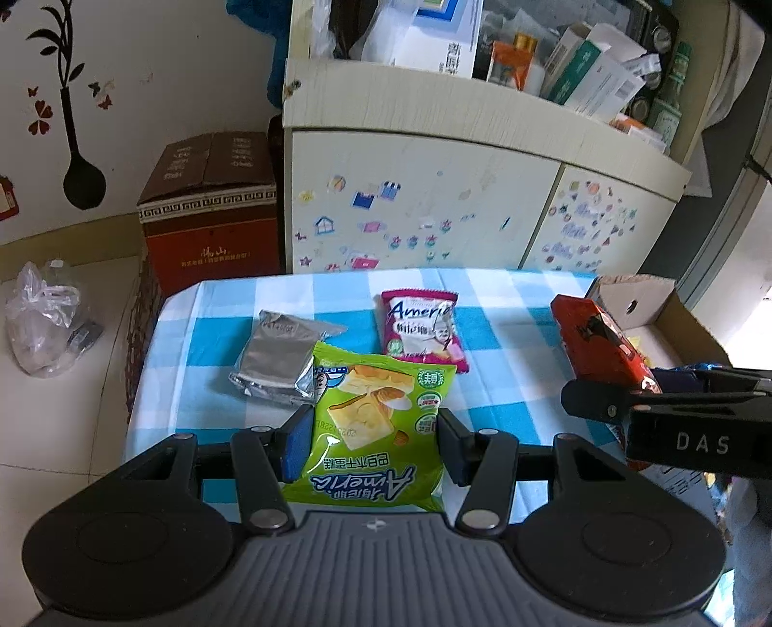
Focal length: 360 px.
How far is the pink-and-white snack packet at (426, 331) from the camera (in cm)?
31.2
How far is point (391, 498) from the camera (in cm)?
13.3
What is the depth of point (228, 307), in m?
0.31
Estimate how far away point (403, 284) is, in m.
0.35
